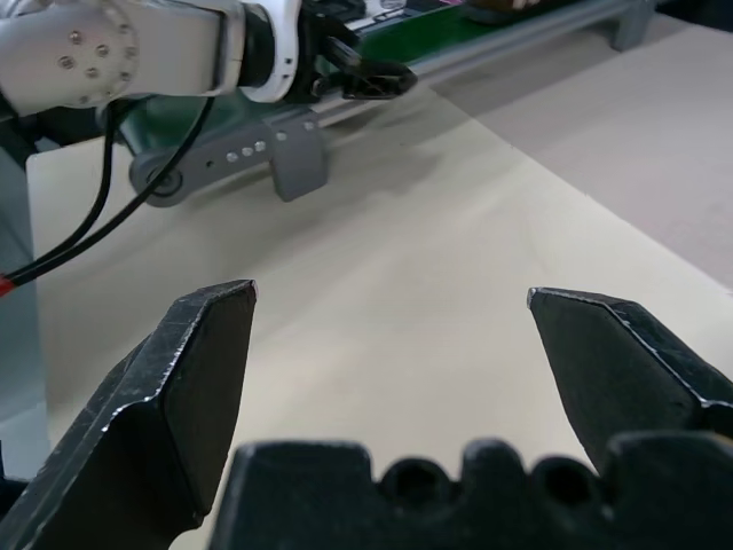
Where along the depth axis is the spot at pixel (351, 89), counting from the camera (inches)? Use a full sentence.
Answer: The spot at pixel (351, 89) has a depth from the camera of 11.8 in.
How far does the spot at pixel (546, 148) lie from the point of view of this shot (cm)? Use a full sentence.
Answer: The camera is separated from the spot at pixel (546, 148) by 37.2 cm.
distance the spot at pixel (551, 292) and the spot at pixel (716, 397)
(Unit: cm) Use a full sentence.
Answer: Between the spot at pixel (551, 292) and the spot at pixel (716, 397), the distance is 3.9 cm.
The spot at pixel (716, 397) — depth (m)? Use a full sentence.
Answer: The depth of the spot at pixel (716, 397) is 0.060 m.
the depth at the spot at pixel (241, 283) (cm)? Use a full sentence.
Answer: The camera is separated from the spot at pixel (241, 283) by 9.8 cm.
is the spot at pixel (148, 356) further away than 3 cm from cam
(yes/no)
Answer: yes
